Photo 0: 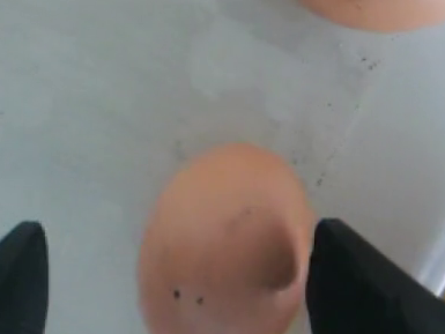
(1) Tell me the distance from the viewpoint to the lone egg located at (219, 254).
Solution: 11.8 cm
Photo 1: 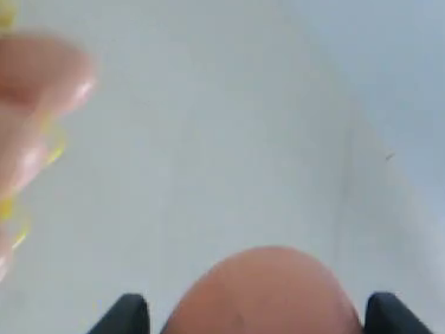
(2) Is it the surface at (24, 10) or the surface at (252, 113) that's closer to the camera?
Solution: the surface at (24, 10)
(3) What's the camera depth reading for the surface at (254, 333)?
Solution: 9.6 cm
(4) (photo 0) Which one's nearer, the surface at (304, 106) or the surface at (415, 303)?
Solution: the surface at (415, 303)
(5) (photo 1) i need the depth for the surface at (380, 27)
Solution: 58.4 cm
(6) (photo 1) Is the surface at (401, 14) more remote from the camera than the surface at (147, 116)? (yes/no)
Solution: yes
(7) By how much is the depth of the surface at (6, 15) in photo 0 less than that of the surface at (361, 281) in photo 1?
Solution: 48.2 cm
